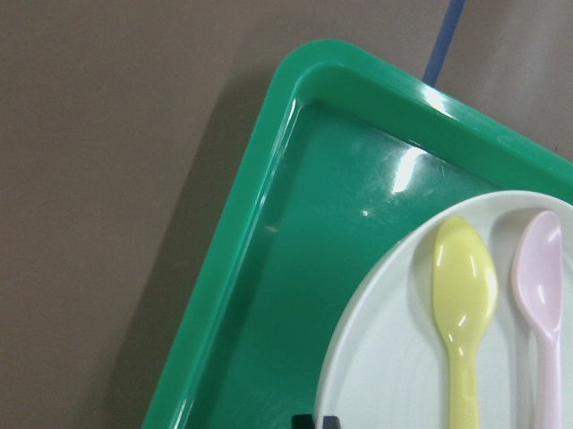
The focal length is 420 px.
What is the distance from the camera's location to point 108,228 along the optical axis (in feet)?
0.680

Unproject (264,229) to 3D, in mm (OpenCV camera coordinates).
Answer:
(-12, 7, 229)

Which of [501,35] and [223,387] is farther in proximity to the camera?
[501,35]

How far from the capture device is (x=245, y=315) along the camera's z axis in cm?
22.5

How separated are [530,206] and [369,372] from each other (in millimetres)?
100

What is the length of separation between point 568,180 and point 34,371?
12.59 inches

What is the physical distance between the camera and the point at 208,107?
22.3 cm

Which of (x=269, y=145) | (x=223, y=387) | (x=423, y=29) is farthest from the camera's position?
(x=423, y=29)

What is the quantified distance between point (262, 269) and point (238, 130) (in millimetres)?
78

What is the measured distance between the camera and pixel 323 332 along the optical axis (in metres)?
0.239

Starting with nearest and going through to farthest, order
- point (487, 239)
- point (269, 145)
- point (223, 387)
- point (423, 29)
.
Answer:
point (487, 239) < point (269, 145) < point (223, 387) < point (423, 29)

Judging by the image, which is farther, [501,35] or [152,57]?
[501,35]

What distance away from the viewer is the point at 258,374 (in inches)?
8.95

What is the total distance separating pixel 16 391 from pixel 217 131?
0.159 m

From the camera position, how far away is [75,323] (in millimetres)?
202

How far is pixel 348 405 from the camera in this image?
155 millimetres

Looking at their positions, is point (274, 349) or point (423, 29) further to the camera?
point (423, 29)

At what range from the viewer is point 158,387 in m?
0.184

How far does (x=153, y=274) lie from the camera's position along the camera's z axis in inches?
8.41

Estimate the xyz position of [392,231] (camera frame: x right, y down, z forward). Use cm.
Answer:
(6.5, 0.9, 25.4)

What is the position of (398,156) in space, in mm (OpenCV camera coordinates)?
(69, -37, 255)

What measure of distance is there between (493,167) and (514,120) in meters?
0.051

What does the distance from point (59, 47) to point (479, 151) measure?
0.776 feet
